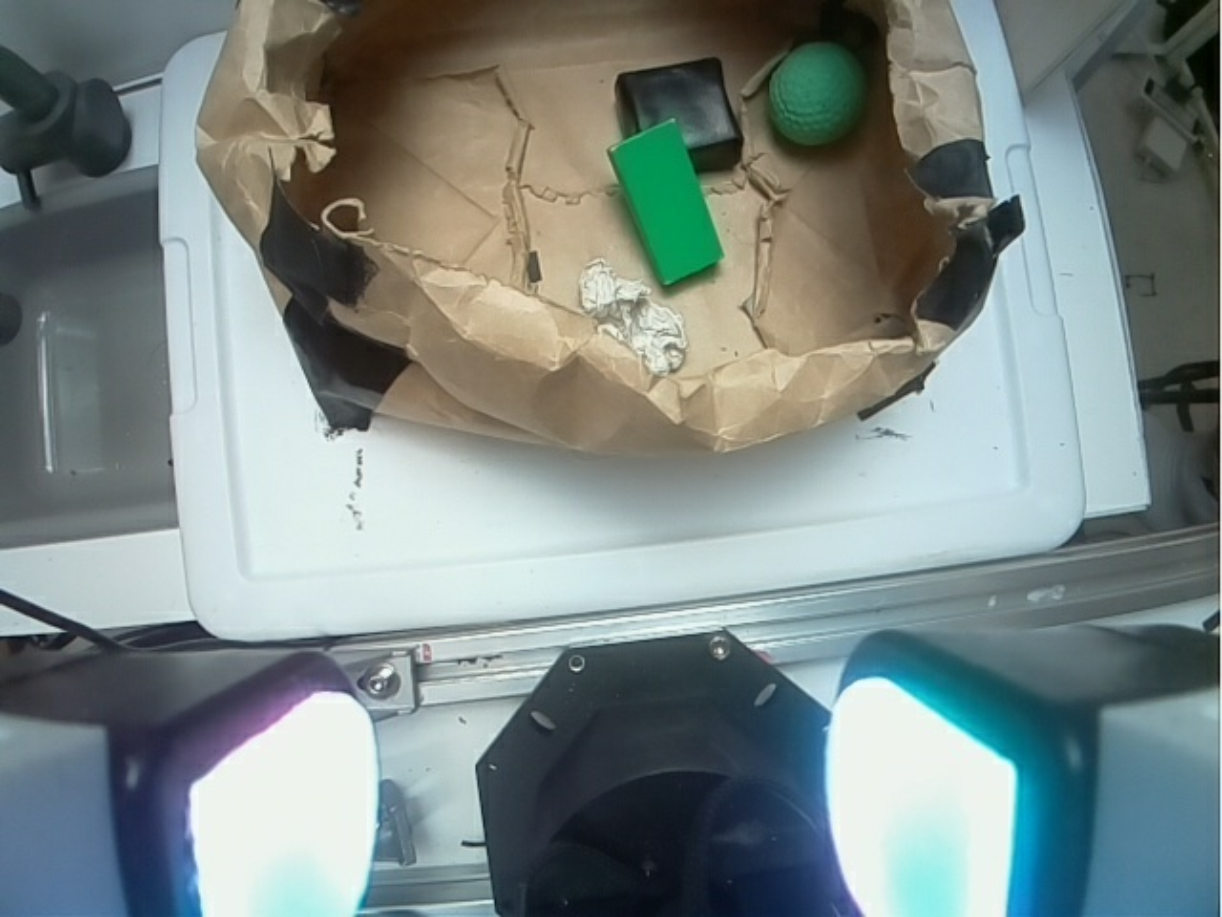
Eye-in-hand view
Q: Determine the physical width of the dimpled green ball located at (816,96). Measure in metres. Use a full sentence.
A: The true width of the dimpled green ball located at (816,96) is 0.040 m.
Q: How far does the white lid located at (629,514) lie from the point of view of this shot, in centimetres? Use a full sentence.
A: Seen from the camera, the white lid located at (629,514) lies at a depth of 27.7 cm.
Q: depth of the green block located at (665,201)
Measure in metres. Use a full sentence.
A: Looking through the camera, the green block located at (665,201) is about 0.261 m away.
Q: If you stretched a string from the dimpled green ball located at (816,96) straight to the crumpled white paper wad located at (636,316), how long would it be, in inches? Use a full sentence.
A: Taking depth into account, the dimpled green ball located at (816,96) and the crumpled white paper wad located at (636,316) are 4.6 in apart.
